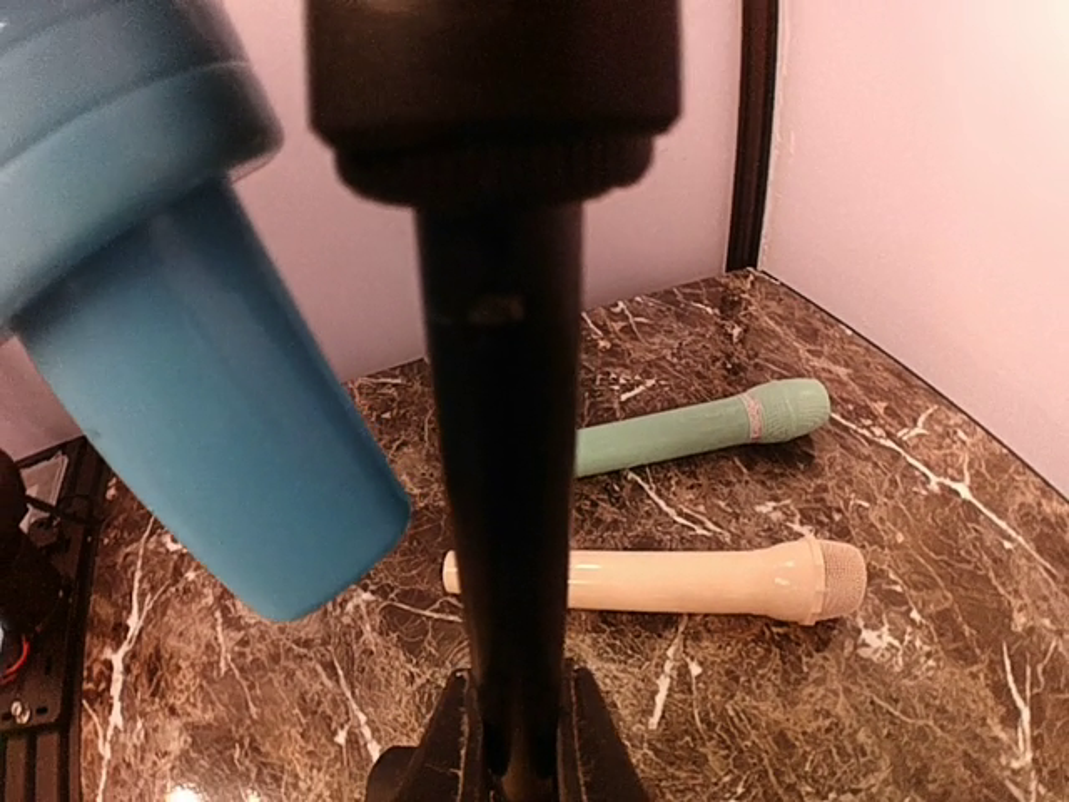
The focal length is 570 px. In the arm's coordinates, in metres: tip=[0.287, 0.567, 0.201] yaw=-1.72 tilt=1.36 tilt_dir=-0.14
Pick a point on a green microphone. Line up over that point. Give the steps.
Green microphone: pixel (780, 410)
Where the gripper would land: (521, 693)
Error right in the picture ~ 0.173 m
Error up in the picture ~ 0.246 m
Picture right, in the arm's axes = (cos(yaw), sin(yaw)) = (cos(-1.72), sin(-1.72)) = (-0.149, -0.989)
Picture up, in the arm's axes = (-sin(yaw), cos(yaw)) = (0.989, -0.149)
Move = error right * picture right + error up * picture up = 0.173 * (-0.149, -0.989) + 0.246 * (0.989, -0.149) = (0.218, -0.208) m
Target = tip + move = (0.287, 0.567) + (0.218, -0.208) = (0.505, 0.359) m
Length of the move = sqrt(0.218**2 + (-0.208)**2) = 0.301 m
Already lined up (within 0.02 m)? 0.301 >= 0.02, so no
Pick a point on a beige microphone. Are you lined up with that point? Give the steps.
Beige microphone: pixel (807, 580)
Where the gripper would land: (521, 693)
Error right in the picture ~ 0.140 m
Error up in the picture ~ 0.107 m
Picture right, in the arm's axes = (cos(yaw), sin(yaw)) = (cos(-1.72), sin(-1.72)) = (-0.149, -0.989)
Picture up, in the arm's axes = (-sin(yaw), cos(yaw)) = (0.989, -0.149)
Move = error right * picture right + error up * picture up = 0.140 * (-0.149, -0.989) + 0.107 * (0.989, -0.149) = (0.085, -0.154) m
Target = tip + move = (0.287, 0.567) + (0.085, -0.154) = (0.372, 0.413) m
Length of the move = sqrt(0.085**2 + (-0.154)**2) = 0.176 m
Lined up (within 0.02 m)? 0.176 >= 0.02, so no
